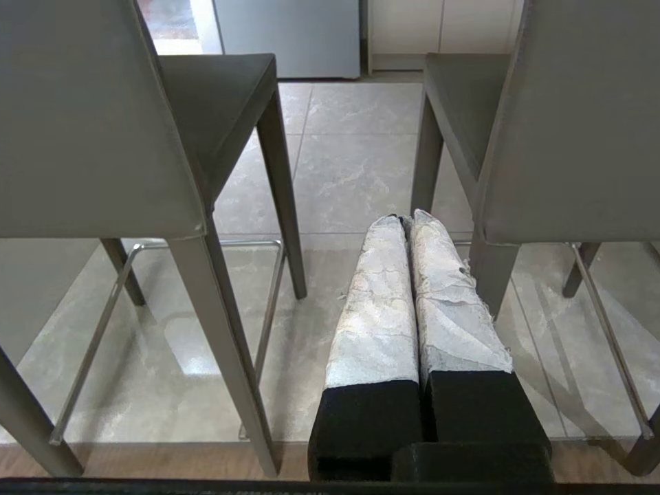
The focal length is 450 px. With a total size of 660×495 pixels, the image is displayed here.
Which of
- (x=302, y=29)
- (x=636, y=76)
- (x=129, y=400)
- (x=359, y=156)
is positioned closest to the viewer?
(x=636, y=76)

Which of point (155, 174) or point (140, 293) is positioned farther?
point (140, 293)

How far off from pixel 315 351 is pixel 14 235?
639 mm

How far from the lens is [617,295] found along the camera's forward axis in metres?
1.031

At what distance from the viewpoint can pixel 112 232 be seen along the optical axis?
437 mm

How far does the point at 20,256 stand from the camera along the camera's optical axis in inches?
39.72

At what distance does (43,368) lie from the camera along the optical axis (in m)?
0.984

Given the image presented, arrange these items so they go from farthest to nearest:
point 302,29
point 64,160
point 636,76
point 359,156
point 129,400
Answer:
point 302,29 > point 359,156 > point 129,400 > point 64,160 > point 636,76

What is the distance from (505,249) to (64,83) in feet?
1.350

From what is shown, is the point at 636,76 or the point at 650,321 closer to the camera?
the point at 636,76

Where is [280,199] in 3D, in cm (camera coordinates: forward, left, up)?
(88.7, 9.4, 9.3)

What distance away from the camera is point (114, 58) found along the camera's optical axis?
32.7 cm

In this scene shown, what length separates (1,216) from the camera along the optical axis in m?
0.429

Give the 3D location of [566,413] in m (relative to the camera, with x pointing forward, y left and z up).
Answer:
(0.818, -0.458, -0.321)

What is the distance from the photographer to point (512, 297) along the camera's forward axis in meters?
1.058

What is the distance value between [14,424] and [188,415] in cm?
28.7

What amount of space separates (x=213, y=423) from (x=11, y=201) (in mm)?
586

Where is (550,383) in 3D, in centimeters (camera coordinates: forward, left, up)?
(86.8, -45.0, -27.9)

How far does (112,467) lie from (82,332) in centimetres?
35.1

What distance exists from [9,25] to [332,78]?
1929mm

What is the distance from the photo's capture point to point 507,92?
33.0 centimetres

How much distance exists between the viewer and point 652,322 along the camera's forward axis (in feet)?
3.162
